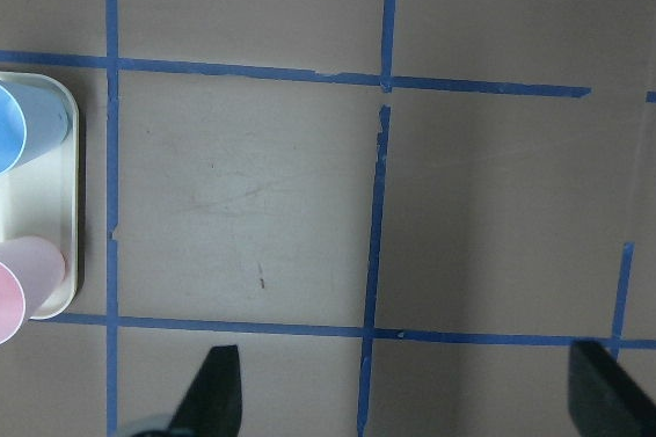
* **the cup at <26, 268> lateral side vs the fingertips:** left
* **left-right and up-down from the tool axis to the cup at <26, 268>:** left by 28 centimetres, then down by 6 centimetres
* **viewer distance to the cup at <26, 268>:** 43 centimetres
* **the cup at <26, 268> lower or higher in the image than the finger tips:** higher
